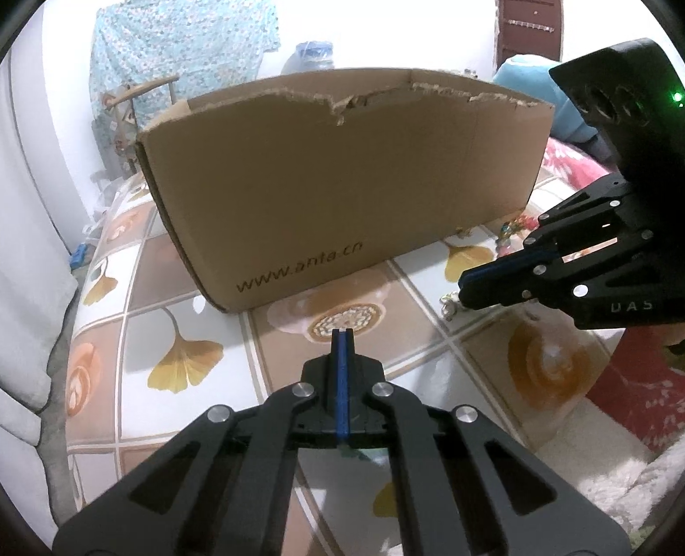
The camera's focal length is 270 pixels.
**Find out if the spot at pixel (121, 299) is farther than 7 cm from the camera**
Yep.

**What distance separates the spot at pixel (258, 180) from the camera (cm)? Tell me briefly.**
The camera sees the spot at pixel (258, 180) at a depth of 10.5 cm.

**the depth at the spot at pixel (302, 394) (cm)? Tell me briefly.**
The depth of the spot at pixel (302, 394) is 7.9 cm.

